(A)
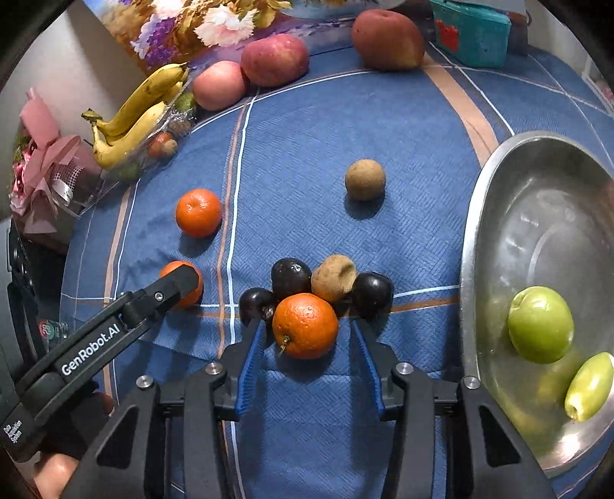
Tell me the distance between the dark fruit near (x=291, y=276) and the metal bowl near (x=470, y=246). 9.6 cm
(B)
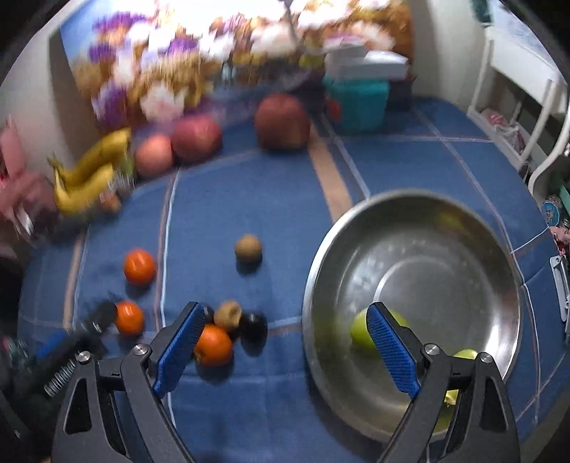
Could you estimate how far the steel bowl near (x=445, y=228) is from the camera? 18.7 cm
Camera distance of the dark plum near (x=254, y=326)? 16.3 cm
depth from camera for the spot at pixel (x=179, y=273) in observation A 13.8 cm
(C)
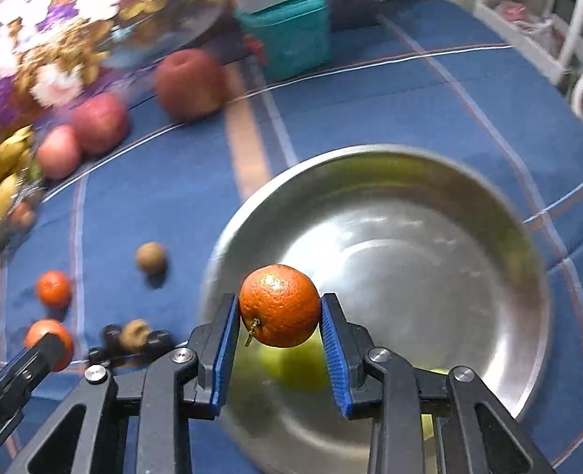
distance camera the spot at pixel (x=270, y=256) 20.0 cm
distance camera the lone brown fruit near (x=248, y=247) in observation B 19.3 cm
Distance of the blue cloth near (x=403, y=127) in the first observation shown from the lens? 14.4 cm
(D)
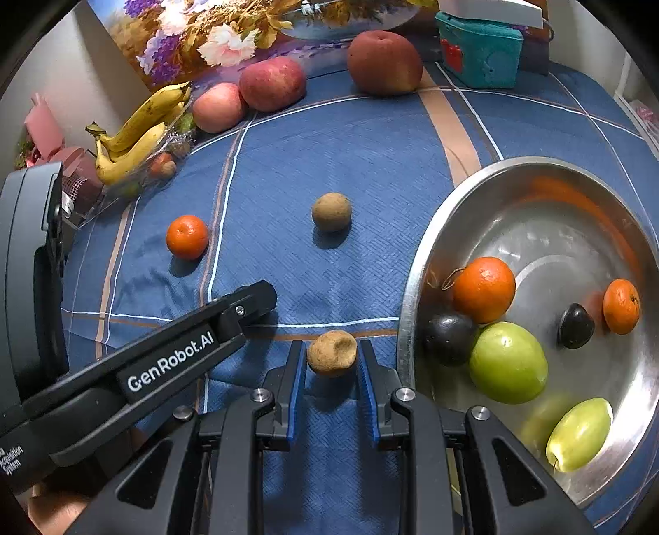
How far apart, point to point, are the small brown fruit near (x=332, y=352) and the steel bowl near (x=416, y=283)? 5.2 cm
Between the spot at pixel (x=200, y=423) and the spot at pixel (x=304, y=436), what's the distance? 8.9 cm
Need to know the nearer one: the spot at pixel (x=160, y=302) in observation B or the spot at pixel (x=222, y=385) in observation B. The spot at pixel (x=222, y=385) in observation B
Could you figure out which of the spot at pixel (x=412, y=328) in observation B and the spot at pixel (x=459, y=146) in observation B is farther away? The spot at pixel (x=459, y=146) in observation B
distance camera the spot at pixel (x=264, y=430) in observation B 13.4 cm
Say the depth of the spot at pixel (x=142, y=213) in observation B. 26.3 cm
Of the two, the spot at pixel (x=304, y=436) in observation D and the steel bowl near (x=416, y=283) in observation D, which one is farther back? The spot at pixel (x=304, y=436) in observation D
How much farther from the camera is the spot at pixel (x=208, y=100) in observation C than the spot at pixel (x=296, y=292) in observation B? 6.2 cm
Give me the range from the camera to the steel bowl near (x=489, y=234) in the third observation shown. 17.1 cm
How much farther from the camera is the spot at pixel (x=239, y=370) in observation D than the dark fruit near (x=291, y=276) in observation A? 3.0 cm
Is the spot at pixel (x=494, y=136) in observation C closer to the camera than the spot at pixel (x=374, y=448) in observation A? No
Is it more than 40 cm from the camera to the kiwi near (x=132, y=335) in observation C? No
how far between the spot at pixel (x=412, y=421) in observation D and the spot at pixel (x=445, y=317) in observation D 5.8 cm
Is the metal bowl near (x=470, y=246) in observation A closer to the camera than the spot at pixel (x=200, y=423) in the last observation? No
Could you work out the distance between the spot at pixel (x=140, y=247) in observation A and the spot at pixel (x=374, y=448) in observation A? 28.9 cm
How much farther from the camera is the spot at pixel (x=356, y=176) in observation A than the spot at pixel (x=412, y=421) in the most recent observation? 6.3 cm
